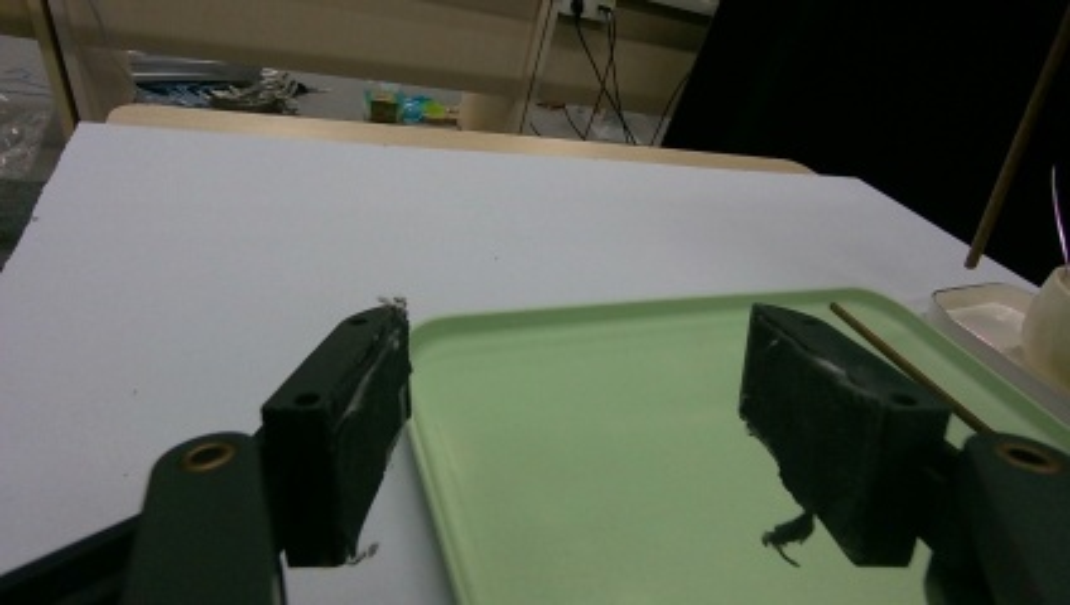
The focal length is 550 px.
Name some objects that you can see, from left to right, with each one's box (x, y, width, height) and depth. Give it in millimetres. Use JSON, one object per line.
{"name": "green tray", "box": [411, 290, 659, 315], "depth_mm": 235}
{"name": "brown wooden stick", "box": [830, 302, 162, 132], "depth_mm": 374}
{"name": "white rectangular dish", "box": [926, 282, 144, 142], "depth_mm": 434}
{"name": "beige cup", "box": [1022, 267, 48, 124], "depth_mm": 372}

